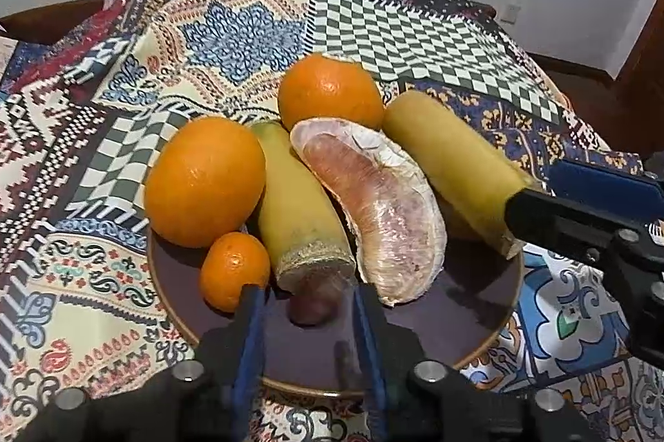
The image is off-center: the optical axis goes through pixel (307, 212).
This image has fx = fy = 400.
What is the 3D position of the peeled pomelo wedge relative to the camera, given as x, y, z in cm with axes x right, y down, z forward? (3.4, -0.2, 18.9)
